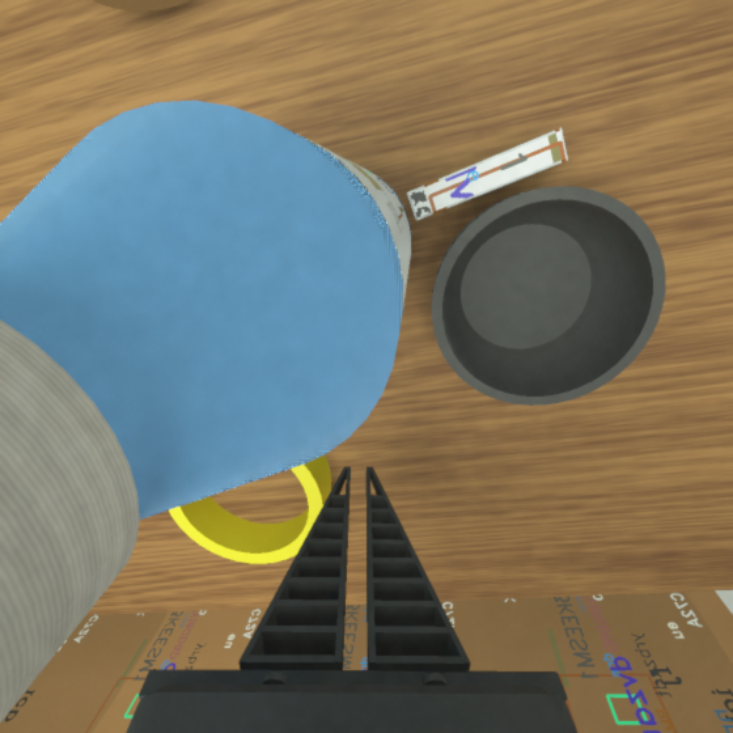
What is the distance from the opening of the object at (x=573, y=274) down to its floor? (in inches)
roughly 1.2 inches
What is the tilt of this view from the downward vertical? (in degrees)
roughly 23 deg
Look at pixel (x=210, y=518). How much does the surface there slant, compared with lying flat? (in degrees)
roughly 90 deg
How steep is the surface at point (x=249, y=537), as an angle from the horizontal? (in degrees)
roughly 90 deg
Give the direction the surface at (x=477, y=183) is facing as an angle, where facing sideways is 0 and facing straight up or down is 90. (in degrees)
roughly 90 deg
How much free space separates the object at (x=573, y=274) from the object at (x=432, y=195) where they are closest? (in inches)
roughly 0.2 inches
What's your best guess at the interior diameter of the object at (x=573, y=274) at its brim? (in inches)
roughly 3.0 inches
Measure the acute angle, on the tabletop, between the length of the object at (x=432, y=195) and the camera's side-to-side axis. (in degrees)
roughly 21 deg
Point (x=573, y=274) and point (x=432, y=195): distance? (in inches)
roughly 3.0 inches
